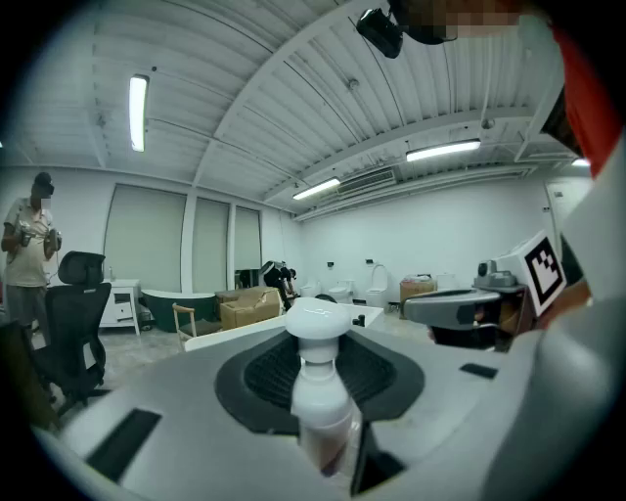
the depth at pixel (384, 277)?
About 2.91 metres from the camera.

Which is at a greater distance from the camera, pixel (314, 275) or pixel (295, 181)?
Pixel (314, 275) is the more distant one.

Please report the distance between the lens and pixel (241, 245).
Around 3.30 metres.

